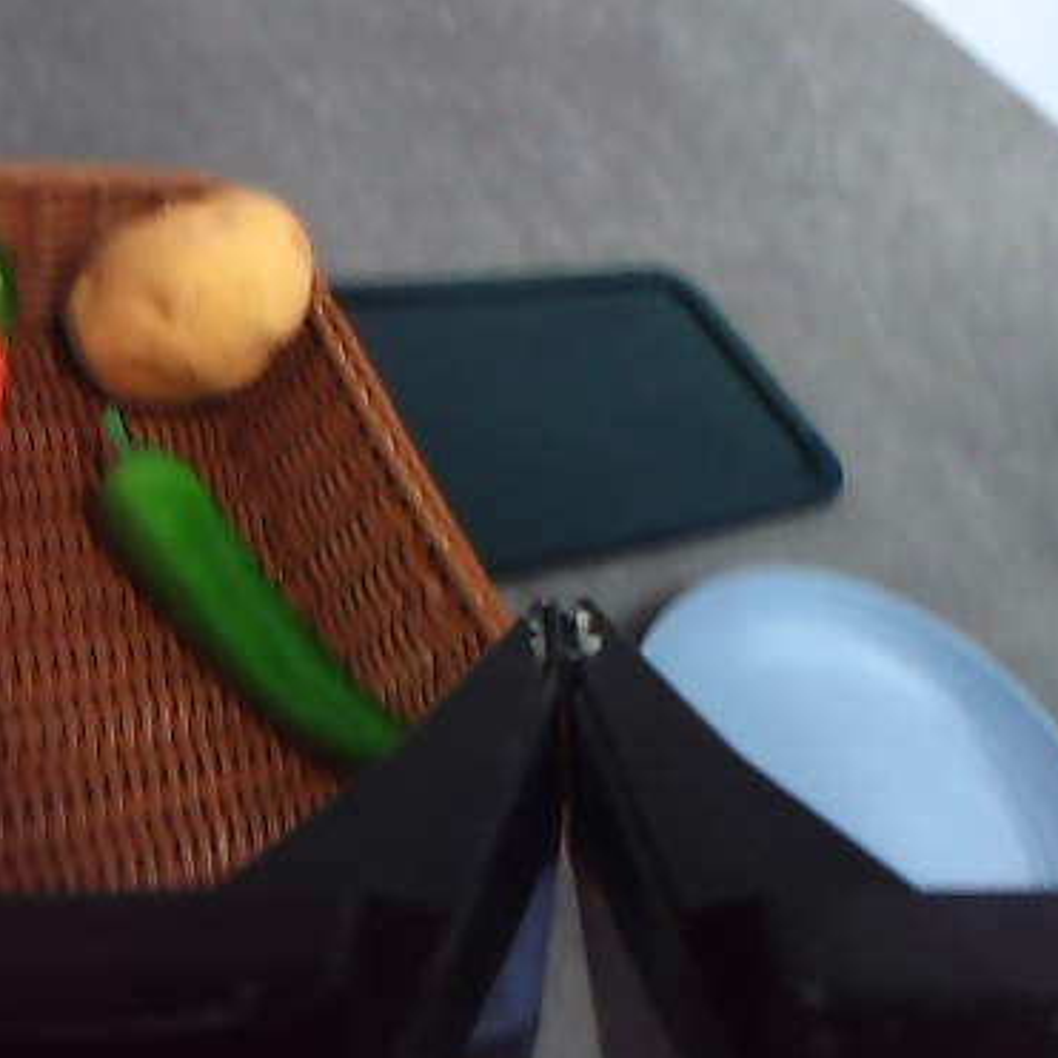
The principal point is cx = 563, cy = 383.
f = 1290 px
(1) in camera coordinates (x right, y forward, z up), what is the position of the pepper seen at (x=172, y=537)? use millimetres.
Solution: (-117, 387, -46)
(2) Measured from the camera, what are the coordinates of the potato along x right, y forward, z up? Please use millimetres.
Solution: (-118, 415, 30)
